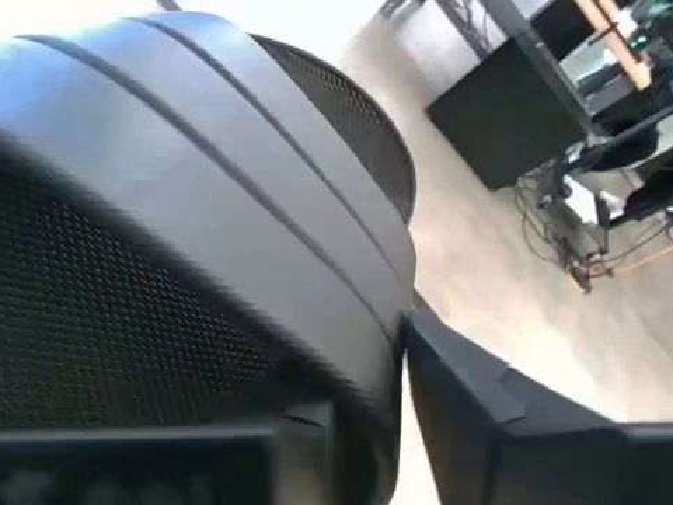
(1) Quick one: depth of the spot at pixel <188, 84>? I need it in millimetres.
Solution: Roughly 88 mm.
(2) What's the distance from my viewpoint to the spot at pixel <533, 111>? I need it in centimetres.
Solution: Somewhere near 219.7 cm.
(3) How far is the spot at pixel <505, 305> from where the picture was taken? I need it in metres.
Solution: It's 2.200 m away.
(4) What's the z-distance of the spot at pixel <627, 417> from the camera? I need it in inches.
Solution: Close to 97.1 in.
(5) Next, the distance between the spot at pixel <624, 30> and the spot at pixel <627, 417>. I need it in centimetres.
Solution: I get 202.0 cm.
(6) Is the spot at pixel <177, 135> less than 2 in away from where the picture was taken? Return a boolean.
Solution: false
